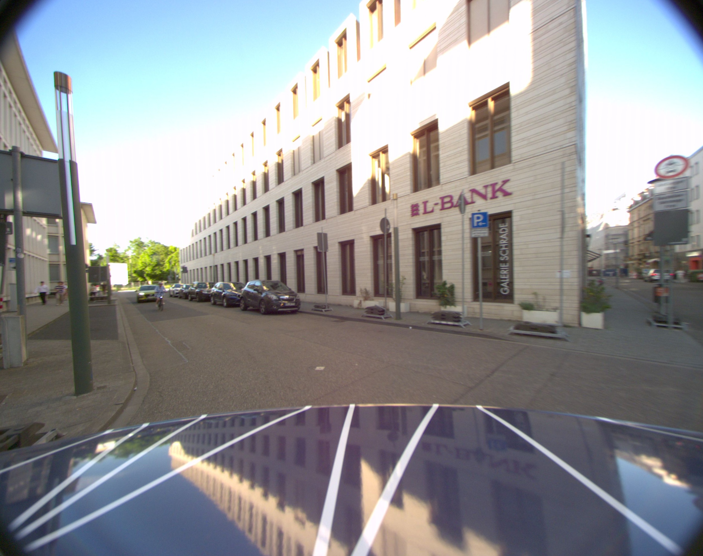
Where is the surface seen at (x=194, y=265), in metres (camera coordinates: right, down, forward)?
(-21.28, -2.07, 33.10)

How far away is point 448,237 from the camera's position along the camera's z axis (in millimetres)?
9281

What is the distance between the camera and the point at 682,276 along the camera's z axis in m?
35.3

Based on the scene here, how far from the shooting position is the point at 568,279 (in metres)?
6.86

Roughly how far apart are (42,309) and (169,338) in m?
17.8

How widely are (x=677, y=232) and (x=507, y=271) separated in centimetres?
5324

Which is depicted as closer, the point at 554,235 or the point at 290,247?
the point at 554,235

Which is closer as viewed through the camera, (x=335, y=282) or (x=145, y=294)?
(x=335, y=282)

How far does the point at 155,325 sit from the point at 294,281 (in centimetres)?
839

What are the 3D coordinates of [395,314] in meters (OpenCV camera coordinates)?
(1.52, 1.20, 8.77)

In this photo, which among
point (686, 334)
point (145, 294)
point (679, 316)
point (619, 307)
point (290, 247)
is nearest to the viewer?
point (686, 334)

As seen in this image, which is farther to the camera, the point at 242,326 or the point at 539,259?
the point at 242,326

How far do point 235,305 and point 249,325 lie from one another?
655cm

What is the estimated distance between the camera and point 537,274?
7353mm

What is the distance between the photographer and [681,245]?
120 feet

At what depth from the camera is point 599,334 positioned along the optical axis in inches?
252

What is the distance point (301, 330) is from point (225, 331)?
2638 mm

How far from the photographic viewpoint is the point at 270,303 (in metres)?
11.0

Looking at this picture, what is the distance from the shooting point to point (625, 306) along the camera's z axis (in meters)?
12.1

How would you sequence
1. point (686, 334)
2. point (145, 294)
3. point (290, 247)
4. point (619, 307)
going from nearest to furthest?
1. point (686, 334)
2. point (619, 307)
3. point (290, 247)
4. point (145, 294)

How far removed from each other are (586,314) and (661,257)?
5874cm

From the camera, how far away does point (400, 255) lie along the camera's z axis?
10.9 meters

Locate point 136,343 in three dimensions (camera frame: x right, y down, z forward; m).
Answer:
(-6.48, 1.86, 7.38)
